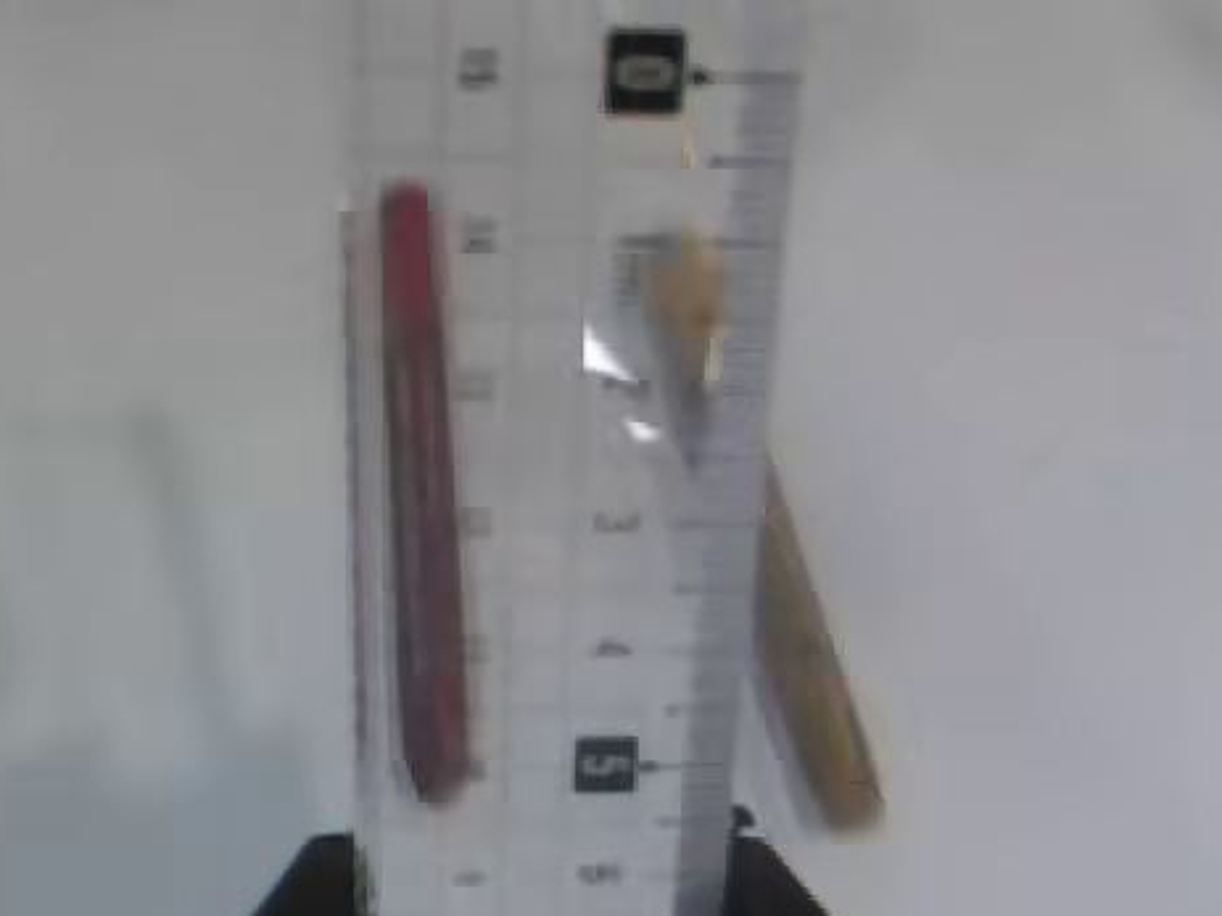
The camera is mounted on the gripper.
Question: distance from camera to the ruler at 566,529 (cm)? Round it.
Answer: 10 cm

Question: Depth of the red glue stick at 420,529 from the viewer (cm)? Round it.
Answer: 10 cm

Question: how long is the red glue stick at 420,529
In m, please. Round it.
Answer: 0.05 m

